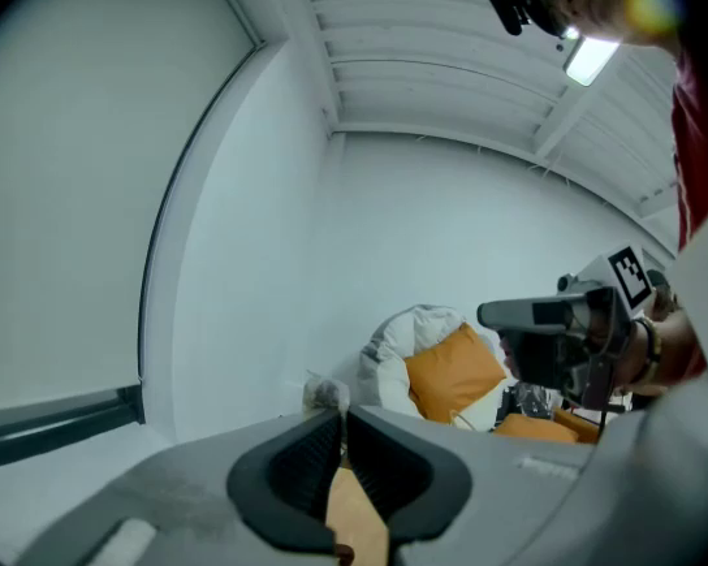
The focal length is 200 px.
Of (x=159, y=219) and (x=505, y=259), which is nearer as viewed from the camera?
(x=159, y=219)

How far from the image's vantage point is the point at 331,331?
4.875ft

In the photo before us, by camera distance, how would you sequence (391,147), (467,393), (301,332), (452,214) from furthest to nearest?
(391,147), (452,214), (301,332), (467,393)

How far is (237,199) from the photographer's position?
28.97 inches

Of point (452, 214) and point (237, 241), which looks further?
point (452, 214)

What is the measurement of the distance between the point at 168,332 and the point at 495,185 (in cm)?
246.5

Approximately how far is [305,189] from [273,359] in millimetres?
1240

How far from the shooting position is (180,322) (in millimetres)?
508

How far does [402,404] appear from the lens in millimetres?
784

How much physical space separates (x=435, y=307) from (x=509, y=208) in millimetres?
1332

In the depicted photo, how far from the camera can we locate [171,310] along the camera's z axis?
0.49 m

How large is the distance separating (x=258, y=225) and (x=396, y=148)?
4.989 ft

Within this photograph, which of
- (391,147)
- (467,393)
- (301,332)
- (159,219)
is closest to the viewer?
(159,219)

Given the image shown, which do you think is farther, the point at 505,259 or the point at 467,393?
the point at 505,259

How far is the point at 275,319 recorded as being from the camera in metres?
1.16

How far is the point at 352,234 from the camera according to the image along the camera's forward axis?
159.3 centimetres

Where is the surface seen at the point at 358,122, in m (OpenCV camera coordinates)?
(0.068, -1.485, 1.577)

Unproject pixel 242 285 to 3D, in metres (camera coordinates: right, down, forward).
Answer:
(-0.519, 0.005, 0.835)

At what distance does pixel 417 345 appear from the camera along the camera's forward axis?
1.04 meters

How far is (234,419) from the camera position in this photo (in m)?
0.77

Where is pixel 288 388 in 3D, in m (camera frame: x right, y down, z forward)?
(-0.504, 0.818, 1.336)

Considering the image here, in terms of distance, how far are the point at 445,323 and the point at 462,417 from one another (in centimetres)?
51.0

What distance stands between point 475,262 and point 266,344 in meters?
1.68
